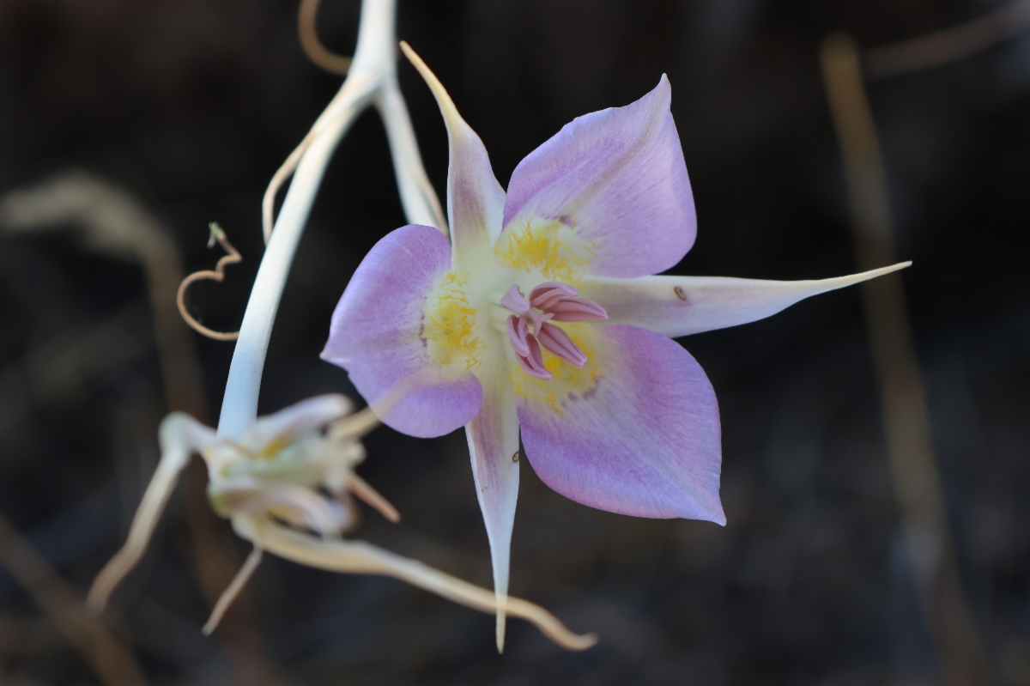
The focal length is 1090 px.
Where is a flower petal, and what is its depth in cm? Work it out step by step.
Position in the image: (706, 299)
Edge pixels: (586, 295), (907, 264)
Apparent span = √((907 - 586)² + (295 - 264)²) = 322 px
Actual span ≈ 4.9 cm
Distance = focal length · actual span / apparent span = 1090 · 4.9 / 322 = 16.6 cm
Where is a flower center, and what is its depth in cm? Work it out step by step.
Position in the image: (542, 328)
Edge pixels: (519, 365), (572, 288)
Apparent span = √((572 - 519)² + (365 - 288)²) = 93 px
Actual span ≈ 1.4 cm
Distance = focal length · actual span / apparent span = 1090 · 1.4 / 93 = 16.4 cm
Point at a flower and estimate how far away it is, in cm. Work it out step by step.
Position in the image: (557, 319)
Edge pixels: (408, 47), (623, 513)
Apparent span = √((623 - 408)² + (513 - 47)²) = 513 px
Actual span ≈ 7.6 cm
Distance = focal length · actual span / apparent span = 1090 · 7.6 / 513 = 16.1 cm
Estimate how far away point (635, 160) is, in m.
0.158
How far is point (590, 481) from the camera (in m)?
0.158
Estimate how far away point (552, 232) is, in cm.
17.4
